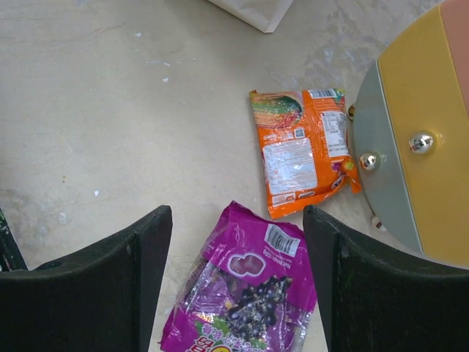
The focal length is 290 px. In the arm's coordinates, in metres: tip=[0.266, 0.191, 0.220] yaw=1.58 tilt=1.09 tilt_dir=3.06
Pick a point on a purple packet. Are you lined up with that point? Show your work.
Purple packet: at (246, 300)
Going straight down, the gripper lands at: (210, 224)
Gap right in the image ≈ 0.033 m
Gap up in the image ≈ -0.077 m
Image right, in the arm's axes = (cos(yaw), sin(yaw)) = (cos(1.58), sin(1.58)) = (-0.009, 1.000)
Image up, in the arm's axes = (-sin(yaw), cos(yaw)) = (-1.000, -0.009)
Move = gap right × image right + gap up × image up = 0.033 × (-0.009, 1.000) + (-0.077) × (-1.000, -0.009) = (0.077, 0.034) m
Goal = tip + move = (0.266, 0.191) + (0.077, 0.034) = (0.343, 0.225) m
Distance to move = √(0.077² + 0.034²) = 0.084 m
Lined up (within 0.02 m)? 0.084 ≥ 0.02, so no
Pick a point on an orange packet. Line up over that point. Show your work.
Orange packet: at (302, 125)
Going straight down, the gripper lands at: (210, 224)
Gap right in the image ≈ 0.109 m
Gap up in the image ≈ 0.120 m
Image right, in the arm's axes = (cos(yaw), sin(yaw)) = (cos(1.58), sin(1.58)) = (-0.009, 1.000)
Image up, in the arm's axes = (-sin(yaw), cos(yaw)) = (-1.000, -0.009)
Move = gap right × image right + gap up × image up = 0.109 × (-0.009, 1.000) + 0.120 × (-1.000, -0.009) = (-0.121, 0.108) m
Goal = tip + move = (0.266, 0.191) + (-0.121, 0.108) = (0.145, 0.299) m
Distance to move = √((-0.121)² + 0.108²) = 0.162 m
Lined up before moving (within 0.02 m)? 0.162 ≥ 0.02, so no
